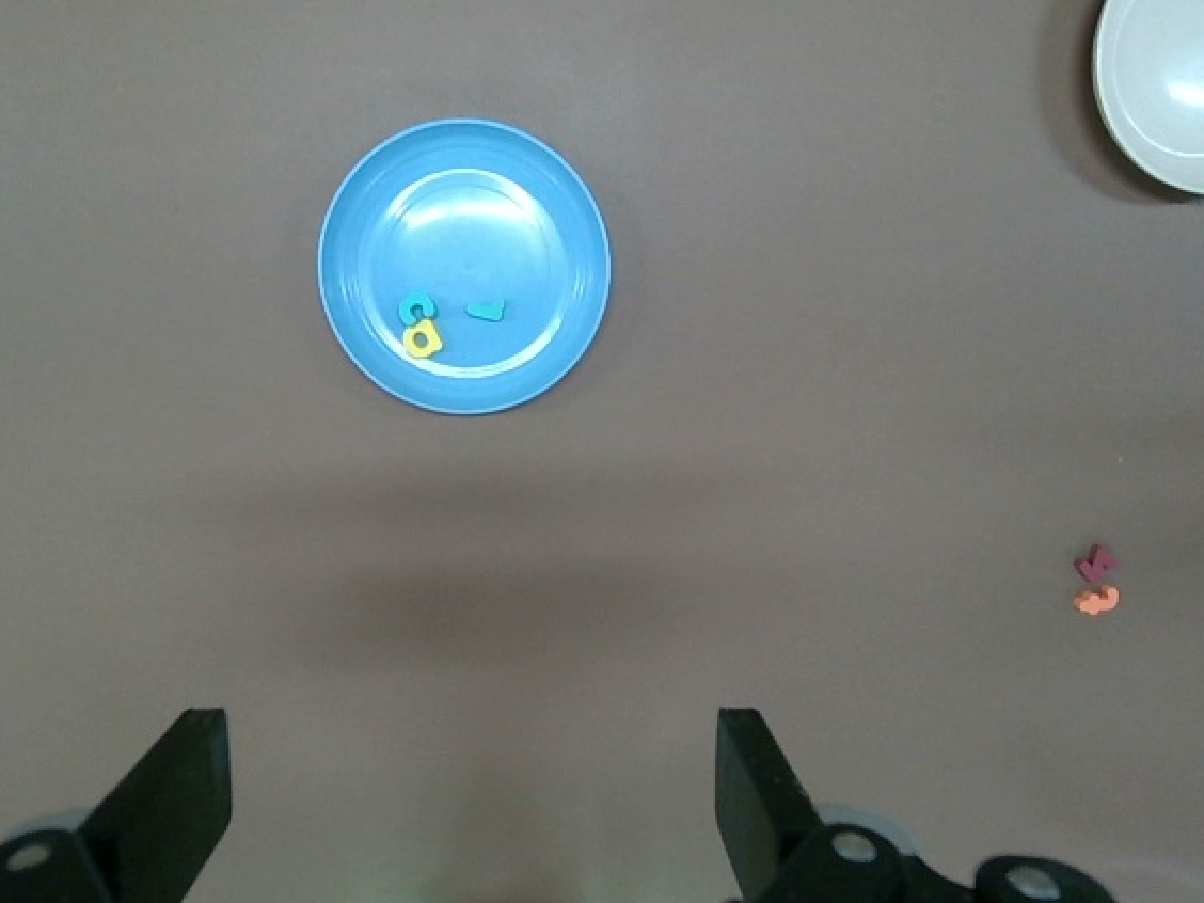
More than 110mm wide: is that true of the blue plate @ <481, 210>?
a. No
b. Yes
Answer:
b
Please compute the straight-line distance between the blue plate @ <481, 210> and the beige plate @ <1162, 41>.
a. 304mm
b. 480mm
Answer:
b
